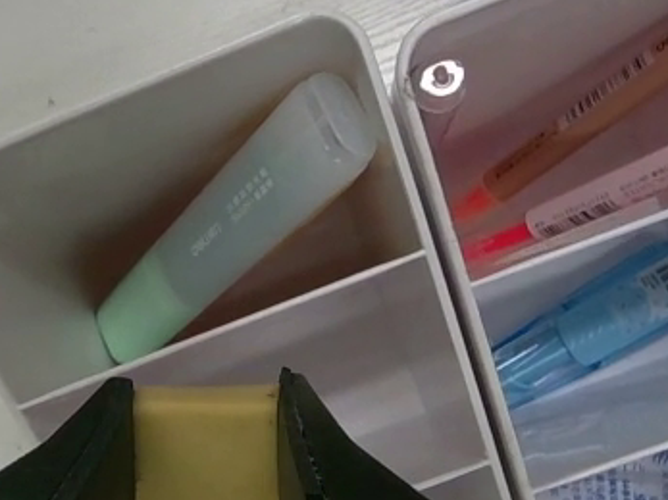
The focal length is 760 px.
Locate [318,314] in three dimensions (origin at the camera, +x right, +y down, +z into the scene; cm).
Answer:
(-0.6, 2.2, 26.3)

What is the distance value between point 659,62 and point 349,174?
8.9cm

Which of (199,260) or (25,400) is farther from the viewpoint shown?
(199,260)

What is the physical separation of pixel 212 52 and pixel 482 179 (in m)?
0.119

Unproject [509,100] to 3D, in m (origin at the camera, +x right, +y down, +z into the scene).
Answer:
(0.045, -0.039, 0.209)

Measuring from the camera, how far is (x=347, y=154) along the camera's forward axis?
15.7cm

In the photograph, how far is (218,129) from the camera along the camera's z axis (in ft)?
0.554

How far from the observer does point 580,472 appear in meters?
0.178

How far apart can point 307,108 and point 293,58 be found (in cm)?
1.1

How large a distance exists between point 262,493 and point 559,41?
117 mm

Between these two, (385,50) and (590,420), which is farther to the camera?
(385,50)

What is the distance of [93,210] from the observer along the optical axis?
0.189m

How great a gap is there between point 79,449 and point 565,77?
162 mm

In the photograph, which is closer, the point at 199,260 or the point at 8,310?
the point at 8,310

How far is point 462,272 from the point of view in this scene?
0.511 ft

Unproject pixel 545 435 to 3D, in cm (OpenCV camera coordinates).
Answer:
(6.6, 5.9, 24.8)

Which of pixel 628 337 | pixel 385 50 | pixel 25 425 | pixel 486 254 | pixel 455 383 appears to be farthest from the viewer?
pixel 385 50

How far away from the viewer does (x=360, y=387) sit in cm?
26.6

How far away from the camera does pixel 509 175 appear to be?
230mm

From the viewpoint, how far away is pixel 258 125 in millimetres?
175

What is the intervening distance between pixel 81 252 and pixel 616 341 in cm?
16.9

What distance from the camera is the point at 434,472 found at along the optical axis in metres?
0.184

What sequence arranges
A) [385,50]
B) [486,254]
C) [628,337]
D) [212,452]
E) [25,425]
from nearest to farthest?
1. [212,452]
2. [25,425]
3. [486,254]
4. [628,337]
5. [385,50]
